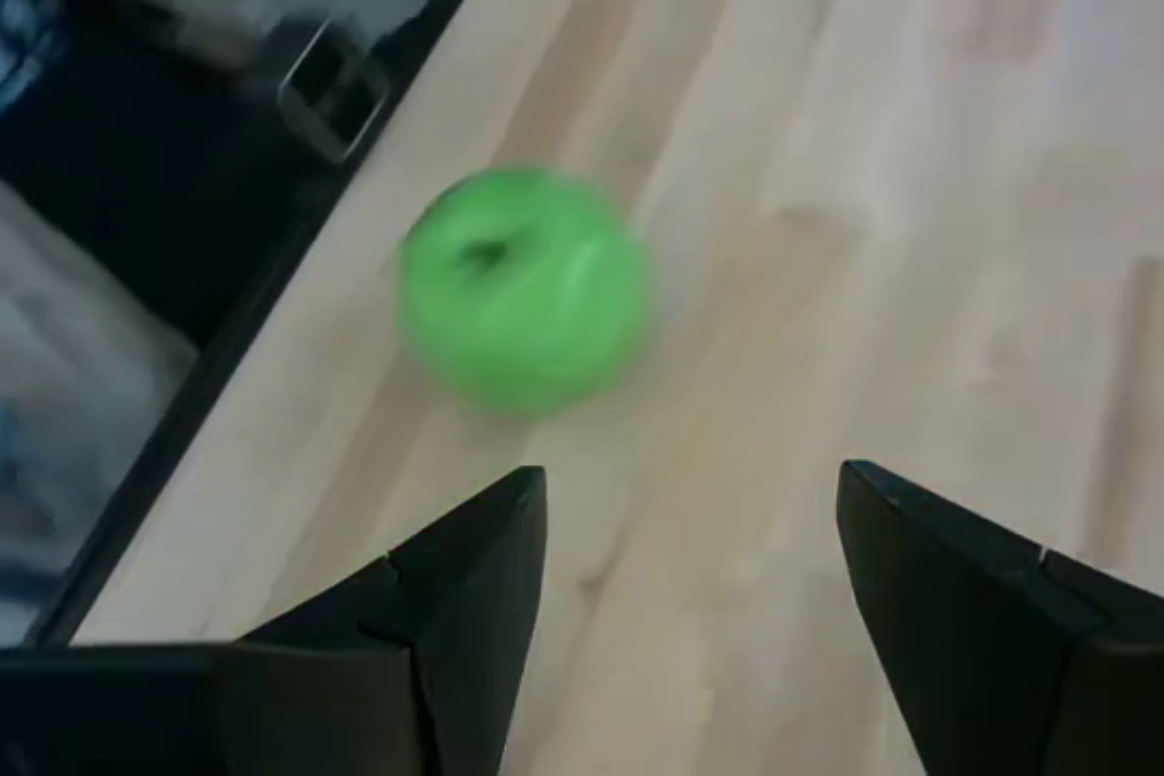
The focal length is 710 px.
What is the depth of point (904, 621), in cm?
8.6
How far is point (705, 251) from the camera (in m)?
0.272
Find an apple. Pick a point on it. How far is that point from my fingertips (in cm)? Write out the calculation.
Where the fingertips would meet: pixel (709, 504), depth: about 10.9 cm
Apple: pixel (524, 289), depth: about 19.9 cm
Forward = object depth - fingertip depth = 19.9 - 10.9 = 9.0 cm
Right of the fingertips: about -4.3 cm
Down from the fingertips: about -4.5 cm
Distance = sqrt(forward^2 + right^2 + down^2) = sqrt(9.0^2 + (-4.3)^2 + (-4.5)^2) = 10.9 cm
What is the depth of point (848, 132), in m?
0.280
